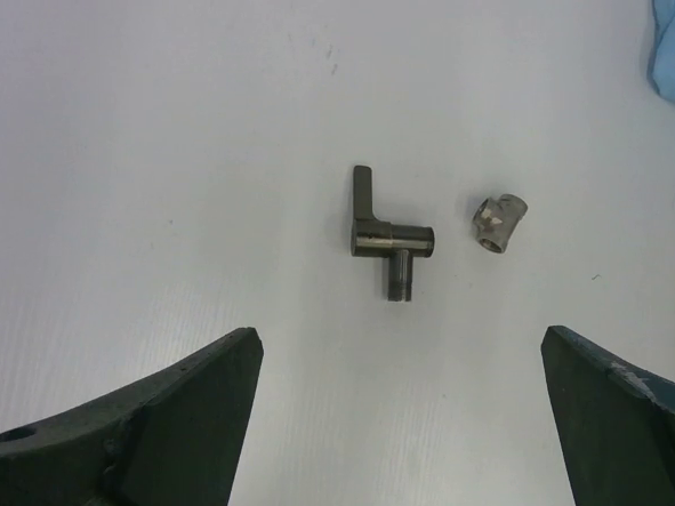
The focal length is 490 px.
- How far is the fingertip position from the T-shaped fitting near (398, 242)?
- 0.246 m.
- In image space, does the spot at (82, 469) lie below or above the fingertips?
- Below.
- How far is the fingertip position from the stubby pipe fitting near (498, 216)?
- 0.284 m.
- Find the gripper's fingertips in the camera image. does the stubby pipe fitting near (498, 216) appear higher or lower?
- Higher.
